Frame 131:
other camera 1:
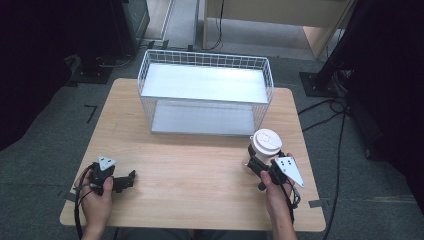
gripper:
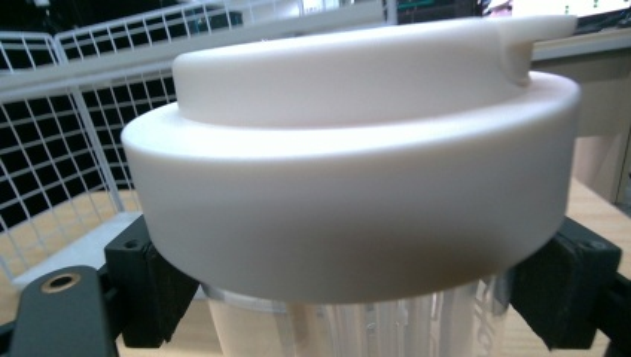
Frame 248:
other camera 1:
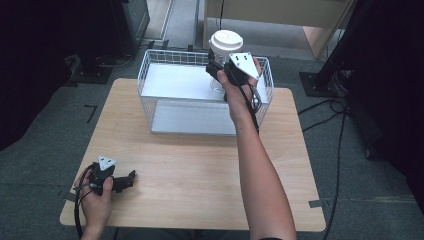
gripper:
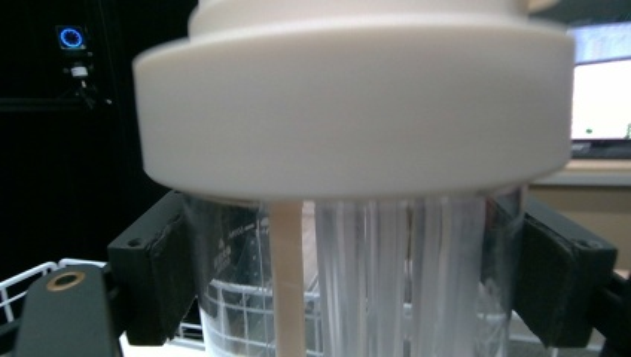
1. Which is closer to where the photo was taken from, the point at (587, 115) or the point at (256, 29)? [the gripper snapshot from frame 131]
the point at (256, 29)
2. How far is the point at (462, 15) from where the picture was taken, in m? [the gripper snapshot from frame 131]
about 1.702 m
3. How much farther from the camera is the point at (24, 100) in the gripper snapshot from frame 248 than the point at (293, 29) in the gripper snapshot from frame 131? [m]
0.751 m
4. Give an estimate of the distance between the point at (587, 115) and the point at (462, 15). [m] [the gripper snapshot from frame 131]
about 0.776 m
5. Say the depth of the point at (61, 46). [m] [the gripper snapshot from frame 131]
about 0.387 m
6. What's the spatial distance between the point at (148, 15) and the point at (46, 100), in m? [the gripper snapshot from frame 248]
about 0.452 m
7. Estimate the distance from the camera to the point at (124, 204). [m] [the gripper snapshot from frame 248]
about 1.215 m
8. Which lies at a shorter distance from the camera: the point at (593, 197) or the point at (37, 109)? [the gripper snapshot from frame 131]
the point at (593, 197)
